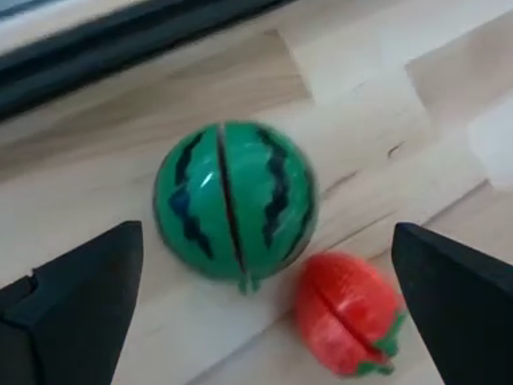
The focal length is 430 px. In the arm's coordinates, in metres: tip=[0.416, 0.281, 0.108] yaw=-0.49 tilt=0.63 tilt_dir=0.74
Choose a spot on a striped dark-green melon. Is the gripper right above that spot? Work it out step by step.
Striped dark-green melon: pixel (237, 199)
Spot straight below the gripper: (238, 246)
Gap right in the image ≈ -0.001 m
Gap up in the image ≈ 0.015 m
Image right, in the arm's axes = (cos(yaw), sin(yaw)) = (cos(-0.49), sin(-0.49)) = (0.882, -0.471)
Image up, in the arm's axes = (-sin(yaw), cos(yaw)) = (0.471, 0.882)
Move = gap right * image right + gap up * image up = -0.001 * (0.882, -0.471) + 0.015 * (0.471, 0.882) = (0.006, 0.014) m
New position = tip + move = (0.416, 0.281) + (0.006, 0.014) = (0.422, 0.295) m
Length of the move = sqrt(0.006^2 + 0.014^2) = 0.015 m
Lined up (within 0.02 m)? 0.015 < 0.02, so yes
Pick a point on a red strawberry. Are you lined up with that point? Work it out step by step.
Red strawberry: pixel (346, 312)
Spot straight below the gripper: (238, 246)
Gap right in the image ≈ 0.047 m
Gap up in the image ≈ -0.022 m
Image right, in the arm's axes = (cos(yaw), sin(yaw)) = (cos(-0.49), sin(-0.49)) = (0.882, -0.471)
Image up, in the arm's axes = (-sin(yaw), cos(yaw)) = (0.471, 0.882)
Move = gap right * image right + gap up * image up = 0.047 * (0.882, -0.471) + (-0.022) * (0.471, 0.882) = (0.031, -0.042) m
New position = tip + move = (0.416, 0.281) + (0.031, -0.042) = (0.447, 0.239) m
Length of the move = sqrt(0.031^2 + (-0.042)^2) = 0.052 m
Lined up (within 0.02 m)? 0.052 >= 0.02, so no
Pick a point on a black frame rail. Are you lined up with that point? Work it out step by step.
Black frame rail: pixel (134, 40)
Spot straight below the gripper: (238, 246)
Gap right in the image ≈ -0.036 m
Gap up in the image ≈ 0.087 m
Image right, in the arm's axes = (cos(yaw), sin(yaw)) = (cos(-0.49), sin(-0.49)) = (0.882, -0.471)
Image up, in the arm's axes = (-sin(yaw), cos(yaw)) = (0.471, 0.882)
Move = gap right * image right + gap up * image up = -0.036 * (0.882, -0.471) + 0.087 * (0.471, 0.882) = (0.009, 0.094) m
New position = tip + move = (0.416, 0.281) + (0.009, 0.094) = (0.425, 0.375) m
Length of the move = sqrt(0.009^2 + 0.094^2) = 0.094 m
Lined up (within 0.02 m)? 0.094 >= 0.02, so no
